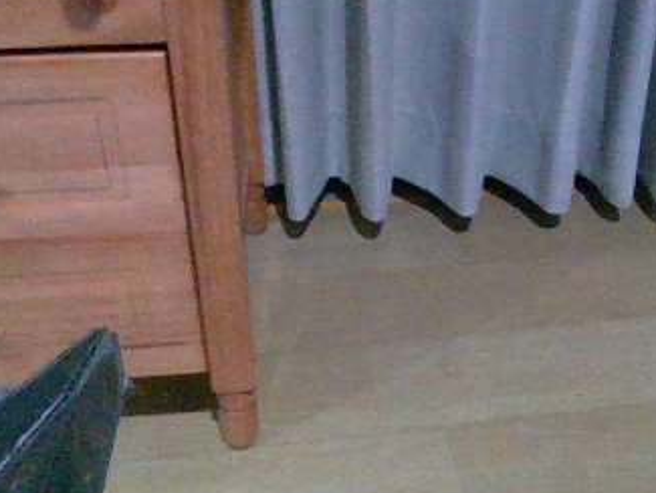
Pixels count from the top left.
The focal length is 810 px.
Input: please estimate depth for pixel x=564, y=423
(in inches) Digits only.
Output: 31.7
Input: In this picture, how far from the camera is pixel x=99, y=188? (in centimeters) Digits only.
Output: 58.8
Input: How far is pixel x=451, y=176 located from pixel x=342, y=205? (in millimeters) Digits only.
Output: 217
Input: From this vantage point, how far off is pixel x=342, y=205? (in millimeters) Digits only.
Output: 1127
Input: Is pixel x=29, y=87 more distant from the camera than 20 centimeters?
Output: yes
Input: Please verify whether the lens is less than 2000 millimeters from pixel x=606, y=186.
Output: yes
